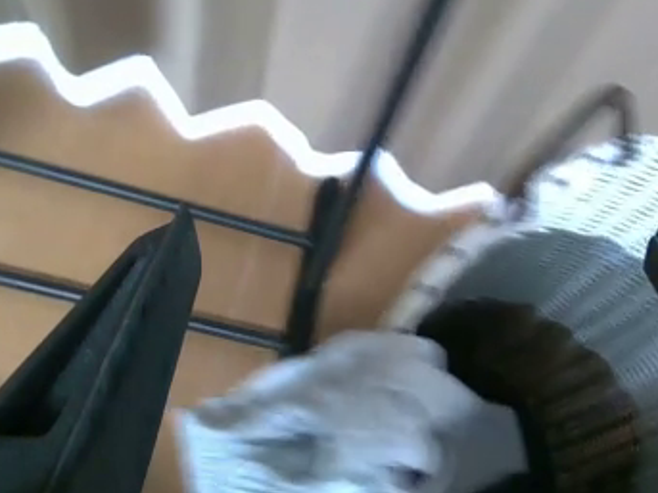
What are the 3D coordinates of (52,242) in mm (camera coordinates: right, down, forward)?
(-325, -4, 766)

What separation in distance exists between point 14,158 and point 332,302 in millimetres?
436

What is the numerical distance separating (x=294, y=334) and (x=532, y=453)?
1.125 feet

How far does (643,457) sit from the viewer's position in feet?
2.167

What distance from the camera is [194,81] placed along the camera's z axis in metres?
0.893

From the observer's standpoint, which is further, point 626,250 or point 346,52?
point 346,52

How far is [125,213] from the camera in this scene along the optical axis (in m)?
0.798

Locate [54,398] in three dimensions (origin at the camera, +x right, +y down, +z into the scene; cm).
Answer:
(-5.0, 2.8, 11.7)

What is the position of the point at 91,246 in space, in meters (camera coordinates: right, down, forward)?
(-0.283, 0.001, 0.771)

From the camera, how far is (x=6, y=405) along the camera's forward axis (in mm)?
114

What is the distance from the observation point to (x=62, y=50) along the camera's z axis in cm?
86.2

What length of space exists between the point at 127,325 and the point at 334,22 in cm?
70.6

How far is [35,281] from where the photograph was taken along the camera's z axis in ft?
2.442

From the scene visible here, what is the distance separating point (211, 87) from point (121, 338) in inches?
31.89

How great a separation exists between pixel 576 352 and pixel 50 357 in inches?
28.16

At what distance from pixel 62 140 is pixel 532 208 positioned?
630 mm

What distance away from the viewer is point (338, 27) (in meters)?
0.782

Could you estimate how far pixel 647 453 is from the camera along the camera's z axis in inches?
25.90

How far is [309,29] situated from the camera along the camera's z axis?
792mm
